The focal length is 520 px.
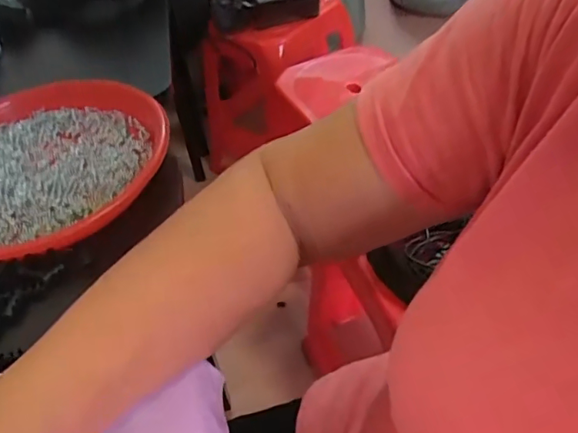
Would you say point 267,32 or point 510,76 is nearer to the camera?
point 510,76

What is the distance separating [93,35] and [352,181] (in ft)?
2.118

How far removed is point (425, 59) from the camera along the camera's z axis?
27.0cm

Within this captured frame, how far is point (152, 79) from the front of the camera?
0.999 metres

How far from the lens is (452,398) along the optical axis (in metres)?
0.228

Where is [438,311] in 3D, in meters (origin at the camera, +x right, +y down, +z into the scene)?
(0.067, 0.043, 0.241)

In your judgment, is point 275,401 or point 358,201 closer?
point 358,201

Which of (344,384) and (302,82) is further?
(302,82)

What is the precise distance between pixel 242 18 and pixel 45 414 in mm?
1108

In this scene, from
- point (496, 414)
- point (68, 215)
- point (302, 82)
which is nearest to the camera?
point (496, 414)

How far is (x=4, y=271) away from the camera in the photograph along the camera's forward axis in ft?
1.226

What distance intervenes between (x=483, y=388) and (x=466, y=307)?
33 mm

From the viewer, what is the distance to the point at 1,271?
37.2 centimetres

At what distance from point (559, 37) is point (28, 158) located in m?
0.446

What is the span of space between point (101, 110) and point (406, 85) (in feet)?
1.193

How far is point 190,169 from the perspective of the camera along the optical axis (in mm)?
1713

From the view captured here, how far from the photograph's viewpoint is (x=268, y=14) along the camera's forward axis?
121.4cm

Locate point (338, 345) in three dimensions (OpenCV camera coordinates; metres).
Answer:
(0.109, 0.289, 1.185)

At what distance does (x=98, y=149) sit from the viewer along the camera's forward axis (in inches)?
18.63

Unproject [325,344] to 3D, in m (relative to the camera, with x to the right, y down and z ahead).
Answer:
(0.079, 0.286, 1.177)

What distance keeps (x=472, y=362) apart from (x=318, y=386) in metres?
0.300

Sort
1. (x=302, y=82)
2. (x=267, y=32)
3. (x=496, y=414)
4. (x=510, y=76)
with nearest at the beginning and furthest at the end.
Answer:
(x=496, y=414) → (x=510, y=76) → (x=302, y=82) → (x=267, y=32)

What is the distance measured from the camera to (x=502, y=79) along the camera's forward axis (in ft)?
0.784
